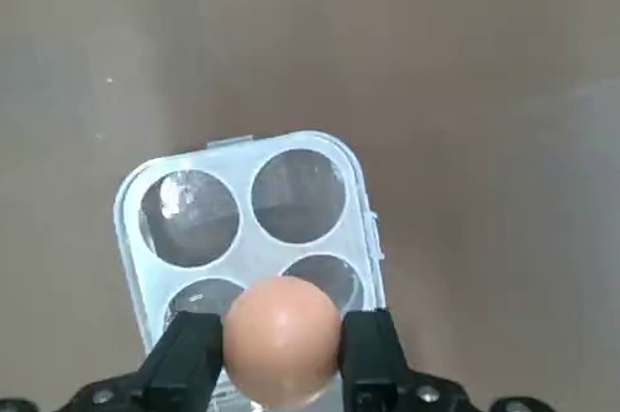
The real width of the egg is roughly 0.030 meters.
